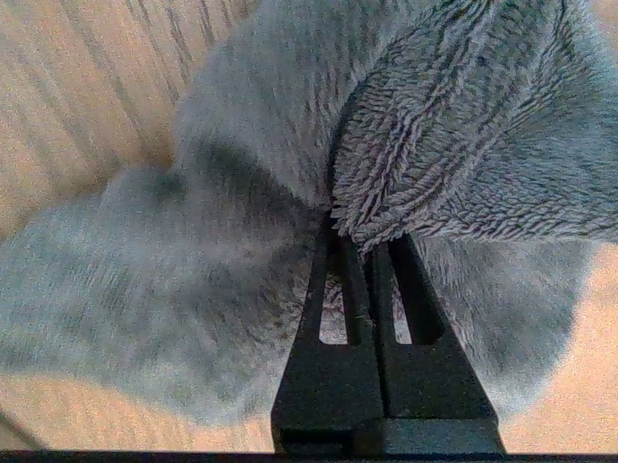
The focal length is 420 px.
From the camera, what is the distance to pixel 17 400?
20.0 centimetres

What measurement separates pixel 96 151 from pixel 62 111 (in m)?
0.013

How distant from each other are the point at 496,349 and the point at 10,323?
17.8 cm

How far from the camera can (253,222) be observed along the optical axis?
0.130 m

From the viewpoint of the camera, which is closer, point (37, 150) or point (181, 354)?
point (37, 150)

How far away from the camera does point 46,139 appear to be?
12.1cm

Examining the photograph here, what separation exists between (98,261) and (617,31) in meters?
0.168

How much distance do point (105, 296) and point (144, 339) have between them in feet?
0.075

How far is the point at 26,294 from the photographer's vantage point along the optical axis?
0.150 m

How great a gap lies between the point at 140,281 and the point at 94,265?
0.051 feet

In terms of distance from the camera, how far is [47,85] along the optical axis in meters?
0.112

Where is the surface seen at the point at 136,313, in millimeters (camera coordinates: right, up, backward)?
(-63, -30, -154)

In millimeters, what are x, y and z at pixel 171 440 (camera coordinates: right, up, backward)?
(-73, -112, -224)

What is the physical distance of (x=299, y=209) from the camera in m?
0.129

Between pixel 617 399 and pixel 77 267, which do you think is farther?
pixel 617 399

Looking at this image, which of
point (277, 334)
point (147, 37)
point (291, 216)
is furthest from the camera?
point (277, 334)

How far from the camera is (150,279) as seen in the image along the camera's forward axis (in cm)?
14.6

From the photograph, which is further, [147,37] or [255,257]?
[255,257]

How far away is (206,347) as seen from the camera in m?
0.160

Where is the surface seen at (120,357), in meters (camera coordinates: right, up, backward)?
(-0.074, -0.050, -0.166)

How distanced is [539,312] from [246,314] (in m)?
0.105

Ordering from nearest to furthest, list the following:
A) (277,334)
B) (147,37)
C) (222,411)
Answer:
(147,37) < (277,334) < (222,411)

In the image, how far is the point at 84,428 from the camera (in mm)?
215
